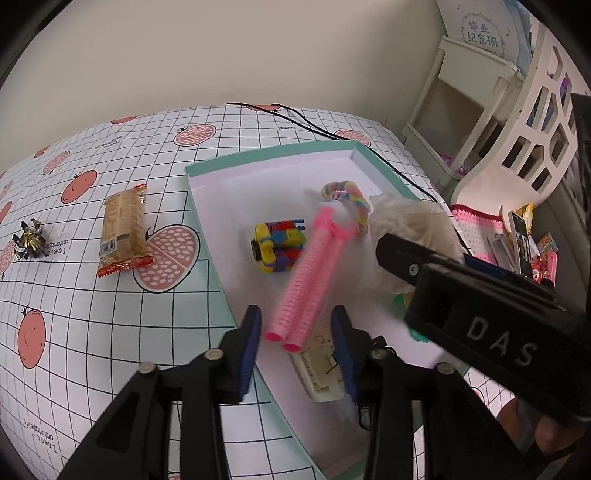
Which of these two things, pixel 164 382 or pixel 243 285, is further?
pixel 243 285

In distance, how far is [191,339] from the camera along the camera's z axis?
0.145 m

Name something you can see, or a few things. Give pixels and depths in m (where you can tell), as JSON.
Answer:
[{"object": "snack packet", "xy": [123, 229], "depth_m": 0.152}, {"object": "rainbow scrunchie", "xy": [349, 196]}, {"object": "colourful block toy", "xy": [279, 245], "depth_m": 0.158}, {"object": "teal-rimmed tray", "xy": [273, 155], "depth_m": 0.241}, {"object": "pink double hair curler", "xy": [310, 280], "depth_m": 0.119}, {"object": "small metallic trinket", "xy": [29, 240]}]

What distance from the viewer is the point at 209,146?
26.9 cm

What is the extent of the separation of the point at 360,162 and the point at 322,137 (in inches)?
3.43

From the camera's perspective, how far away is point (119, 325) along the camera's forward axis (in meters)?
0.135

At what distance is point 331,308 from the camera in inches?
6.90

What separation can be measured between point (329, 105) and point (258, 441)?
562 millimetres

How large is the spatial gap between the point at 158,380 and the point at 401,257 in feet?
0.371

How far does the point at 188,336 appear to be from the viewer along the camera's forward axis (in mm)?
146

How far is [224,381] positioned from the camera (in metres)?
0.068

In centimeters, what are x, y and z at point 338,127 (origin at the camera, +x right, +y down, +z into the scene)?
(8.0, -23.0, 36.2)

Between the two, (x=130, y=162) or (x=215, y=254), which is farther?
(x=130, y=162)

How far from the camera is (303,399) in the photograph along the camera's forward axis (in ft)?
0.443

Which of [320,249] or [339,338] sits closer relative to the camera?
[339,338]

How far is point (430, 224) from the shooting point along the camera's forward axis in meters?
0.128

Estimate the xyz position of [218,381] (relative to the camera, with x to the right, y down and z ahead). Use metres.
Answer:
(-0.027, 0.045, 0.067)

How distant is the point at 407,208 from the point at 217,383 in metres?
0.140
